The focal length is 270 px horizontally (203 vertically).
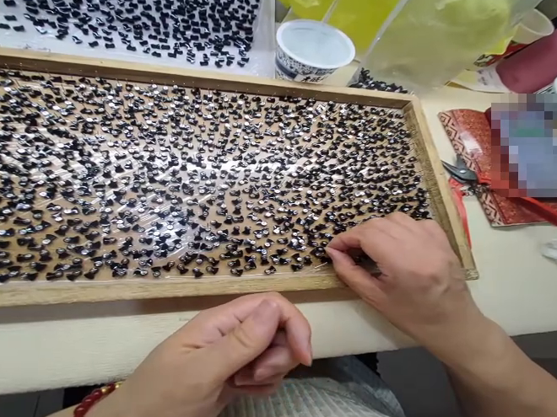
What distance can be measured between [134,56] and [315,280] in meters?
0.34

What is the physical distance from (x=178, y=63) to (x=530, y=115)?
45.6 centimetres

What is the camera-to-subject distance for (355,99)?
1.006 feet

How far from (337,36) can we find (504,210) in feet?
1.04

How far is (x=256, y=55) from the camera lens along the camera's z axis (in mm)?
295

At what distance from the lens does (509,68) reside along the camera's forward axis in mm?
433

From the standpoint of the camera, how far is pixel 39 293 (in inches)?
6.45

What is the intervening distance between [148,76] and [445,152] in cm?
36.2

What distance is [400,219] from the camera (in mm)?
220

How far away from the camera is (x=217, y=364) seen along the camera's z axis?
13.4cm

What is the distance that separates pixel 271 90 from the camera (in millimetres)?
272

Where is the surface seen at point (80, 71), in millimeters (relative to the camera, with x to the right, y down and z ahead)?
(-184, -168, 213)

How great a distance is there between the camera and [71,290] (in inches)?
6.70

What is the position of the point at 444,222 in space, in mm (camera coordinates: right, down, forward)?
(167, 17, 299)

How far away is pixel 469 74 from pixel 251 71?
1.131 ft

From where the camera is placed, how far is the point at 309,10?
1.013ft

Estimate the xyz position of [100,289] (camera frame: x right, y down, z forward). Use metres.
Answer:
(-0.122, 0.073, 0.176)

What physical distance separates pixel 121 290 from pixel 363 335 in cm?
20.4
